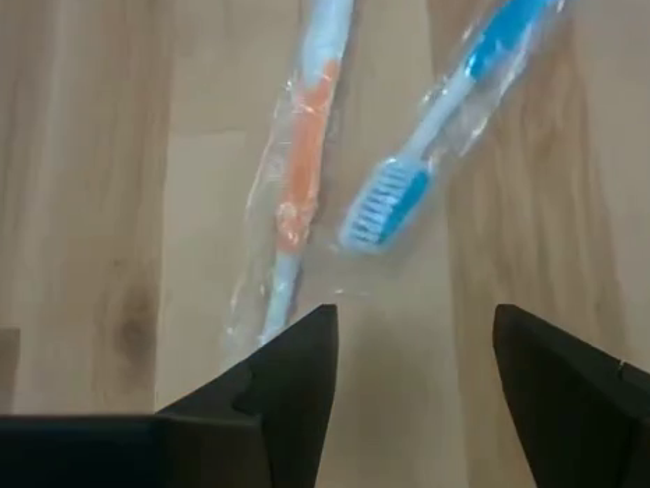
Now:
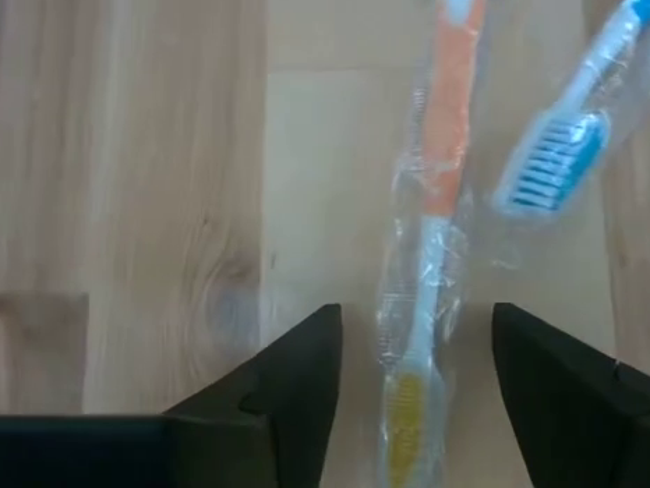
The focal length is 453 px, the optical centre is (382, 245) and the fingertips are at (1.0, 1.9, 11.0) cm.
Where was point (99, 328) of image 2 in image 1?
[27, 356]
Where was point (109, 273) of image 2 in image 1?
[37, 310]
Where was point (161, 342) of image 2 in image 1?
[78, 369]
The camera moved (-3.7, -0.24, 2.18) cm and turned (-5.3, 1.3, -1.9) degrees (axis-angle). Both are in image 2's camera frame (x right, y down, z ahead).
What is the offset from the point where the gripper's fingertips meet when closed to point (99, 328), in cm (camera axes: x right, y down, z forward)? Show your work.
Match in image 1: (27, 356)
Lens distortion: small
With the camera's turn undone = (27, 356) rotated by (5.3, -1.3, 1.9) degrees = (14, 302)
Shift in x = 14 - 99 = -85 px
Pixels from centre = 14 - 382 = -368 px
Depth = (focal length * move right - pixels from centre * move ahead) / shift = (453 * (-3.7) - (-368) * 2.18) / (-85) = (-1676.1 - (-802.24)) / (-85) = -873.86 / (-85) = 10.3 cm
Right of the camera = (x - centre x) * depth / focal length = (99 - 382) * 10.3 / 453 = -6.4 cm
Down from the camera = (y - centre y) * depth / focal length = (328 - 245) * 10.3 / 453 = 1.9 cm
From the fingertips = (right, down, depth) - fingertips = (-6.4, 1.9, 10.3) - (1.0, 1.9, 11.0) = (-7.4, 0.0, -0.7) cm
Between the fingers? no
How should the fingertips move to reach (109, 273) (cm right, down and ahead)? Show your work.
Match in image 1: (37, 310)
Lens distortion: small
With the camera's turn undone = (37, 310) rotated by (5.3, -1.3, 1.9) degrees = (22, 257)
Shift in x = 22 - 109 = -87 px
Pixels from centre = 22 - 382 = -360 px
Depth = (focal length * move right - pixels from centre * move ahead) / shift = (453 * (-3.7) - (-360) * 2.18) / (-87) = (-1676.1 - (-784.8)) / (-87) = -891.3 / (-87) = 10.2 cm
Right of the camera = (x - centre x) * depth / focal length = (109 - 382) * 10.2 / 453 = -6.1 cm
Down from the camera = (y - centre y) * depth / focal length = (273 - 245) * 10.2 / 453 = 0.6 cm
From the fingertips = (right, down, depth) - fingertips = (-6.1, 0.6, 10.2) - (1.0, 1.9, 11.0) = (-7.1, -1.3, -0.8) cm
Between the fingers? no
